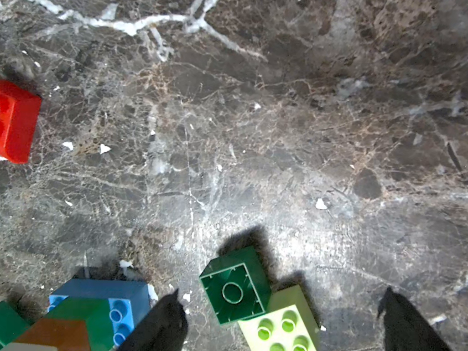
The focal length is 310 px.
Which direction and how far sideways to align the fingertips with the pale brick at x=278, y=326 in cm? Answer in a sentence.
The sideways correction needed to align the end effector with the pale brick at x=278, y=326 is 0.1 cm to the left.
tool tip to the dark green brick at x=236, y=285, distance please
Give it in cm. Answer in a sentence.
Measured from the fingertips, the dark green brick at x=236, y=285 is 9.6 cm away.
How far must the end effector move forward until its tips are level with the pale brick at x=278, y=326 in cm? Answer in a sentence.
The gripper's remaining advance to be level with the pale brick at x=278, y=326 is 5.3 cm.
On the wrist camera, does the arm need to shift up or down to be pointed dead at the pale brick at x=278, y=326? Answer in a sentence.
The gripper, to aim squarely at the pale brick at x=278, y=326, must move in the image down.
